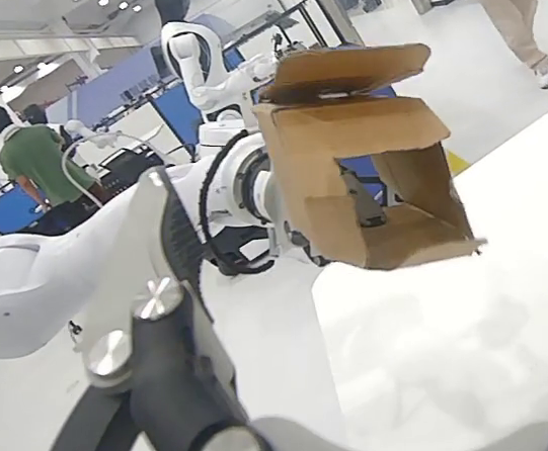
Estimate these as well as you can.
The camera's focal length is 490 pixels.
Q1. Could you check which is nearer to the camera, the spot at (494, 118) or the spot at (516, 384)?
A. the spot at (516, 384) B. the spot at (494, 118)
A1. A. the spot at (516, 384)

Q2. How much further away from here is the spot at (484, 387) than the spot at (75, 443)?
A. 231 mm B. 383 mm
A2. B. 383 mm

Q3. Does the camera see the spot at (515, 292) at a greater distance than the spot at (106, 435)?
A. Yes B. No
A3. A. Yes

Q4. Tell me if the spot at (235, 302) is nearer to the camera than 5700 mm.
A. No B. Yes
A4. B. Yes

Q5. need distance the spot at (516, 384) to the spot at (106, 435)
A. 248 mm B. 459 mm
A5. B. 459 mm

Q6. Measure the straight-line distance from the spot at (75, 443) to the spot at (515, 292).
A. 1937 mm B. 1028 mm C. 546 mm D. 3648 mm
A6. C. 546 mm

